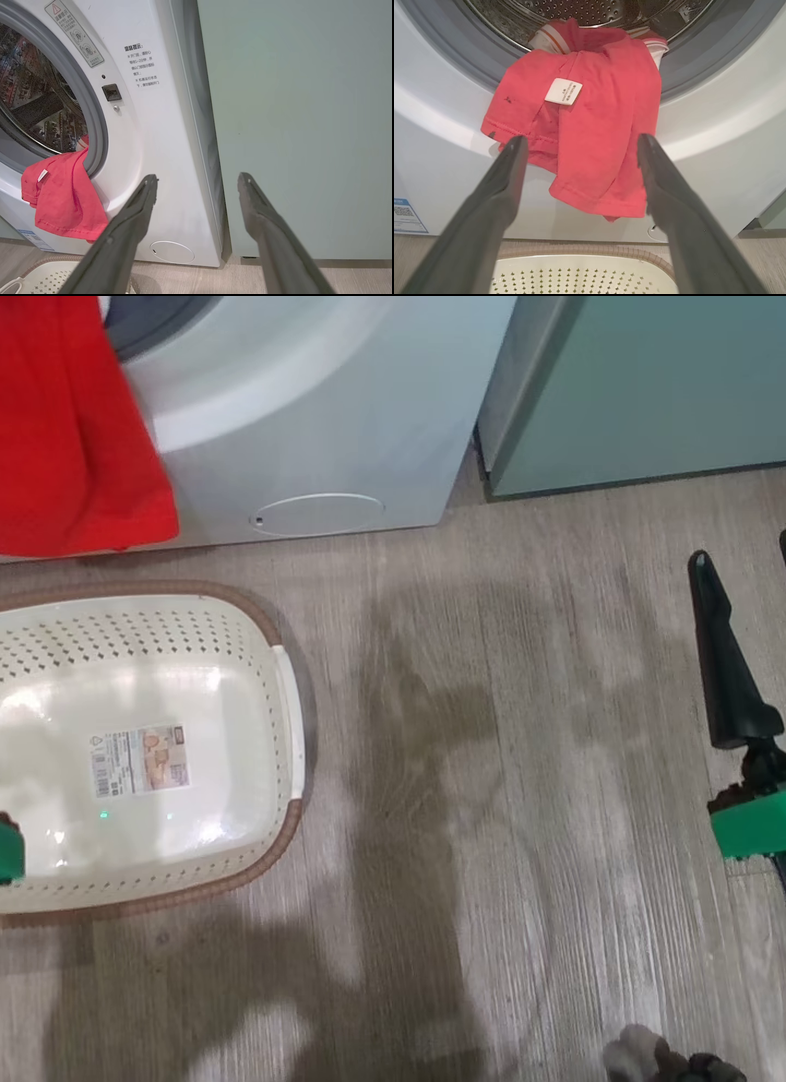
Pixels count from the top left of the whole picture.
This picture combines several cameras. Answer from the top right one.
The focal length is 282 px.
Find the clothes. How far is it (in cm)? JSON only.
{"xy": [604, 106], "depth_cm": 27.5}
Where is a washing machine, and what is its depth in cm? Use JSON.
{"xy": [769, 100], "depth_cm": 28.9}
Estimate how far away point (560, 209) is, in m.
0.409
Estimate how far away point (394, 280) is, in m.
0.444
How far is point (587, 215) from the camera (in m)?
0.424
